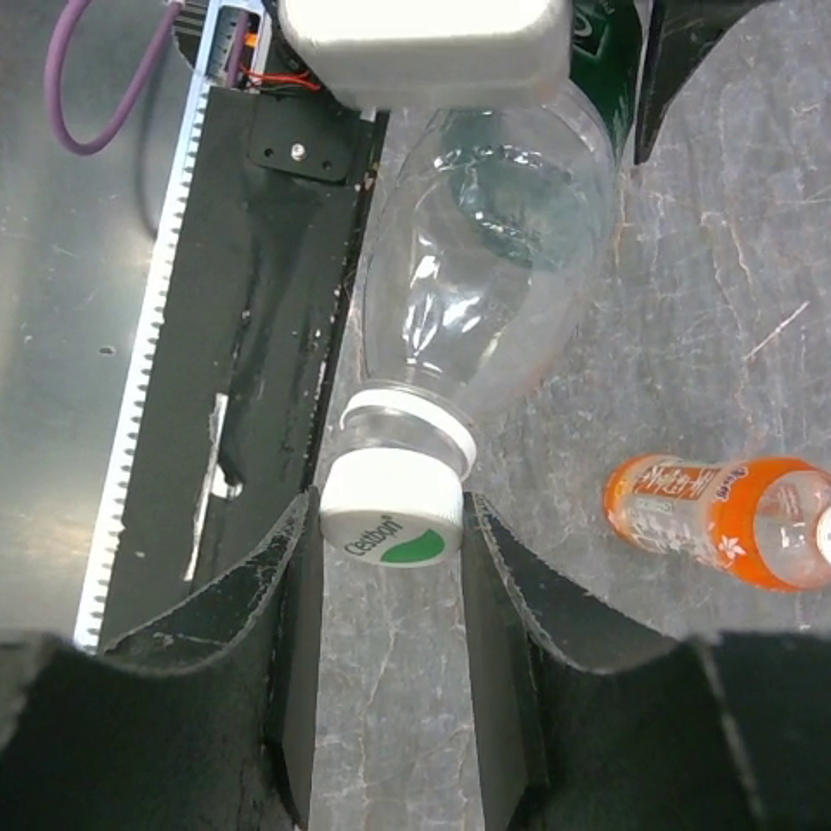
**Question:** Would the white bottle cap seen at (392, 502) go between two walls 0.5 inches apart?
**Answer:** No

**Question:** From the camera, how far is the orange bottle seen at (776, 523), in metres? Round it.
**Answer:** 0.30 metres, roughly.

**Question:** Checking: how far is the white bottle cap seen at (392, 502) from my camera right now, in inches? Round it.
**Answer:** 5 inches or so.

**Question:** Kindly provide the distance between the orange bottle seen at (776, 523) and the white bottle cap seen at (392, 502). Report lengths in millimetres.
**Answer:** 237 millimetres

